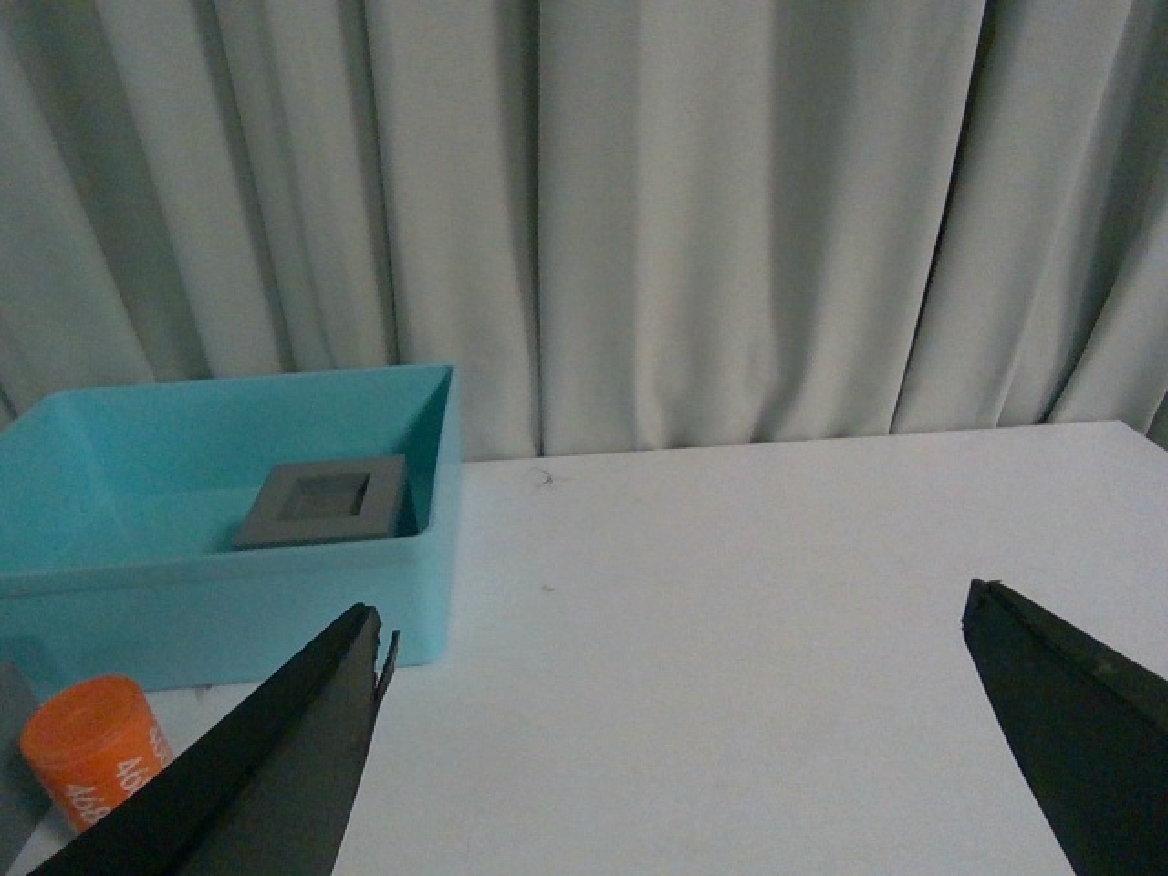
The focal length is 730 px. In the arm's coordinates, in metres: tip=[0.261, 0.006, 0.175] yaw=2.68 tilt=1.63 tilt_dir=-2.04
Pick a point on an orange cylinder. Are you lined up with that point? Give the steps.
Orange cylinder: at (92, 745)
Spot straight below the gripper: below the image
Offset right in the image: about -0.220 m
Offset up in the image: about 0.133 m
Image right, in the arm's axes = (cos(yaw), sin(yaw)) = (cos(2.68), sin(2.68)) = (-0.895, 0.445)
Image up, in the arm's axes = (-sin(yaw), cos(yaw)) = (-0.445, -0.895)
Move = offset right * image right + offset up * image up = -0.220 * (-0.895, 0.445) + 0.133 * (-0.445, -0.895) = (0.138, -0.217) m
Goal = tip + move = (0.261, 0.006) + (0.138, -0.217) = (0.399, -0.211) m
Distance to move = sqrt(0.138^2 + (-0.217)^2) = 0.257 m
Lined up (within 0.02 m)? 0.257 >= 0.02, so no
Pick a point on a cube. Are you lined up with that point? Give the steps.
Cube: at (325, 502)
Spot straight below the gripper: below the image
Offset right in the image: about -0.176 m
Offset up in the image: about 0.310 m
Image right, in the arm's axes = (cos(yaw), sin(yaw)) = (cos(2.68), sin(2.68)) = (-0.895, 0.445)
Image up, in the arm's axes = (-sin(yaw), cos(yaw)) = (-0.445, -0.895)
Move = offset right * image right + offset up * image up = -0.176 * (-0.895, 0.445) + 0.310 * (-0.445, -0.895) = (0.020, -0.356) m
Goal = tip + move = (0.261, 0.006) + (0.020, -0.356) = (0.281, -0.350) m
Distance to move = sqrt(0.020^2 + (-0.356)^2) = 0.357 m
Lined up (within 0.02 m)? 0.357 >= 0.02, so no
